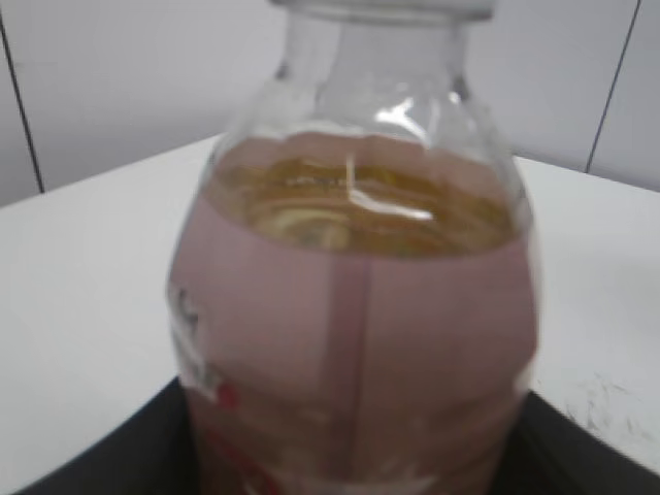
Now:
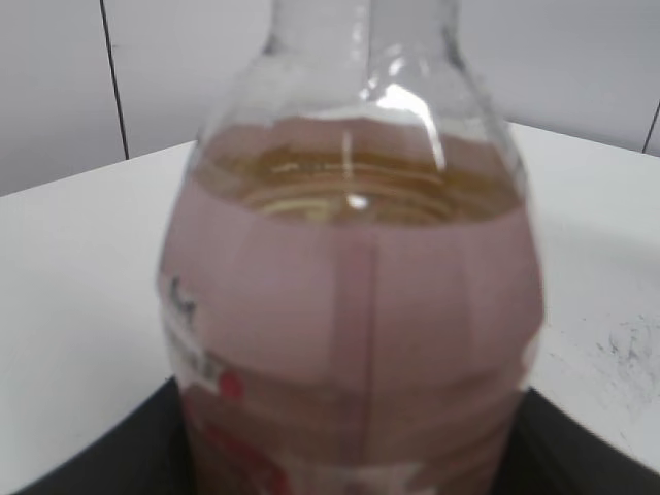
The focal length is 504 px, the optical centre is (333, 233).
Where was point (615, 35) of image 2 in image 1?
[559, 52]
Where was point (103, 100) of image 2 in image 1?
[6, 126]
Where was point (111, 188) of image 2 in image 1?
[8, 237]
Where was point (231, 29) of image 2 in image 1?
[155, 42]
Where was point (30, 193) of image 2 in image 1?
out of view
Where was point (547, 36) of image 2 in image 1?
[490, 52]
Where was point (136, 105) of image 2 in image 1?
[47, 129]
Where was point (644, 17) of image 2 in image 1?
[587, 33]
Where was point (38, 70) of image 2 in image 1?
out of view
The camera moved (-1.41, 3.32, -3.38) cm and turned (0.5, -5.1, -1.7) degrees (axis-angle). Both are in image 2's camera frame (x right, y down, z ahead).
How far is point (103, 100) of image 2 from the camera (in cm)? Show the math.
Same point in image 1: (6, 126)
Lens distortion: small
Corrected for the turn = (6, 126) rotated by (-0.5, 5.1, 1.7) degrees = (70, 127)
Shift in x = 70 − 103 = -33 px
Pixels from centre = 70 − 333 = -263 px
Depth = (focal length × move right − pixels from centre × move ahead) ÷ shift = (504 × (-1.41) − (-263) × (-3.38)) ÷ (-33) = (-710.64 − 888.94) ÷ (-33) = -1599.58 ÷ (-33) = 48.5 cm
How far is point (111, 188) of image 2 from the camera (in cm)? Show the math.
Same point in image 1: (8, 237)
Lens distortion: small
Corrected for the turn = (8, 237) rotated by (-0.5, 5.1, 1.7) degrees = (68, 233)
Shift in y = 233 − 188 = 45 px
Pixels from centre = 233 − 233 = 0 px
Depth = (focal length × move down − pixels from centre × move ahead) ÷ shift = (504 × 3.32 − 0 × (-3.38)) ÷ 45 = (1673.28 − 0) ÷ 45 = 1673.28 ÷ 45 = 37.2 cm
